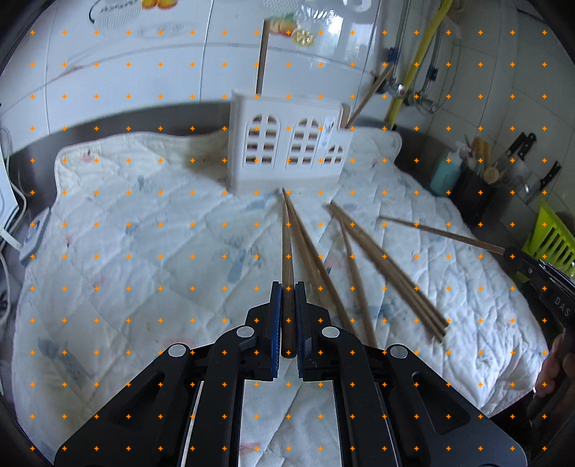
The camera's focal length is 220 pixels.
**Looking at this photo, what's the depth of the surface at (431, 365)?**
around 15.6 cm

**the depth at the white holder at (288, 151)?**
around 29.4 cm

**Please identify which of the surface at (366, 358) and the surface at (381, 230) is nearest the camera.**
the surface at (366, 358)

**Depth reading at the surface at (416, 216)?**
around 35.8 cm

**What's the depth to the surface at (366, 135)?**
around 45.7 cm

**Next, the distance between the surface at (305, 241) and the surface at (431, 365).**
around 20.0 cm

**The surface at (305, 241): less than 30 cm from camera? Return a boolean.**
true

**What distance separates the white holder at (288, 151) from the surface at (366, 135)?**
around 26.7 cm

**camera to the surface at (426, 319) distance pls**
around 19.2 cm

